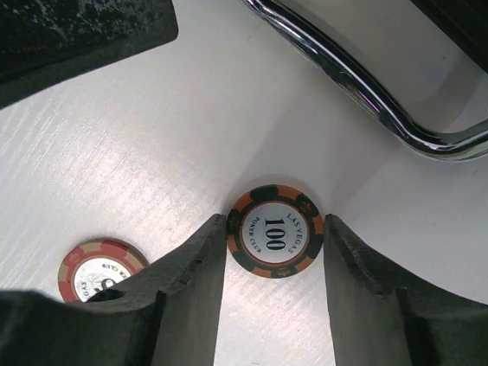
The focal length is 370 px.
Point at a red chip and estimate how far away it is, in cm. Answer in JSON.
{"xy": [95, 267], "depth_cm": 15.7}
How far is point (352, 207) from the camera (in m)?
0.151
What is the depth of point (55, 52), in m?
0.069
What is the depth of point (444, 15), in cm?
11.6
